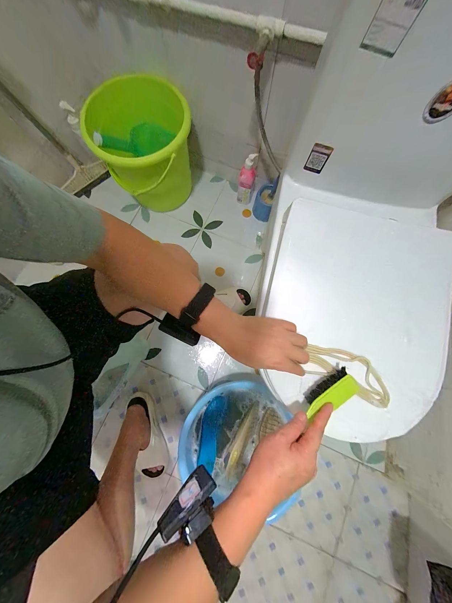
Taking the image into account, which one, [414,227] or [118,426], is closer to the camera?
[414,227]

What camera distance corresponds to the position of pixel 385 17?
0.219m

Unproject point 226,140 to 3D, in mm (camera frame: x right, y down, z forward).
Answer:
(4, -605, 752)

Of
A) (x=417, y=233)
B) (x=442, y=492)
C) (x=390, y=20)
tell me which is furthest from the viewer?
(x=442, y=492)

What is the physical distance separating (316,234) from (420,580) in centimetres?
106.3

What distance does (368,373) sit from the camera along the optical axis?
0.364 metres

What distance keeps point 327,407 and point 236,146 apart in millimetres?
877

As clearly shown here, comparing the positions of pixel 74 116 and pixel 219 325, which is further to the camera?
pixel 74 116

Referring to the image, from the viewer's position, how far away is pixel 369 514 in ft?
2.187

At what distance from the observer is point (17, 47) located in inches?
22.83

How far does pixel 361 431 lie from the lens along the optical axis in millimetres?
357

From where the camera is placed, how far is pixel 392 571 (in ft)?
2.094

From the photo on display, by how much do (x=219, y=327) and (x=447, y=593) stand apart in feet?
2.638

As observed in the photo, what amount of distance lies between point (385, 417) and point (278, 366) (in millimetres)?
238

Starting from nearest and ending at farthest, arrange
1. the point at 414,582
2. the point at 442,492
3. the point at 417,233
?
the point at 417,233, the point at 442,492, the point at 414,582

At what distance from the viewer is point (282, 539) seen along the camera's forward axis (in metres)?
0.660

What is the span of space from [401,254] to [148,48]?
2.709ft

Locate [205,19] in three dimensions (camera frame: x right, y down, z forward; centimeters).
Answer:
(-4.4, -62.8, 44.3)

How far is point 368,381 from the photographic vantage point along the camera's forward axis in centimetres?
36.3

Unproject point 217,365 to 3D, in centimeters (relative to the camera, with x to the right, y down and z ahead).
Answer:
(-3.3, 24.0, 76.5)

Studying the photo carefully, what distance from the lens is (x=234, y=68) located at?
49.1 centimetres

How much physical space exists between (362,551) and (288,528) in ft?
0.775

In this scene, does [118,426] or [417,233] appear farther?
[118,426]
